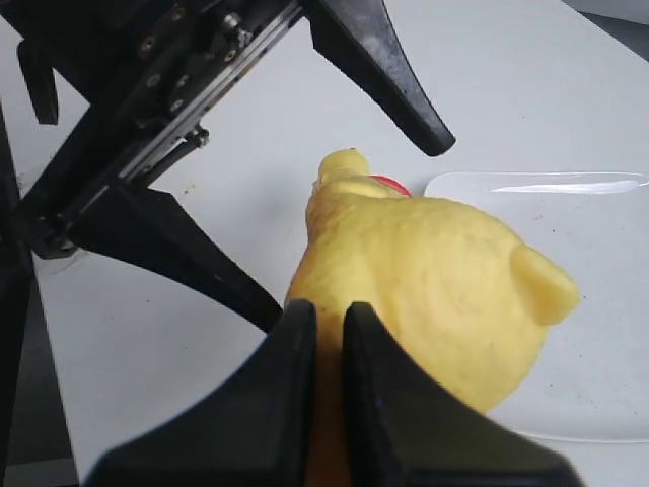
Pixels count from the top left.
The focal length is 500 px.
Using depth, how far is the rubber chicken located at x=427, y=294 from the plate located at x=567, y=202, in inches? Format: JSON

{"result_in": 15.1}

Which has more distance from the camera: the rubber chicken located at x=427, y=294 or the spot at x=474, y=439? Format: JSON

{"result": "rubber chicken located at x=427, y=294"}

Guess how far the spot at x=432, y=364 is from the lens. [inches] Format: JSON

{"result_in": 5.1}

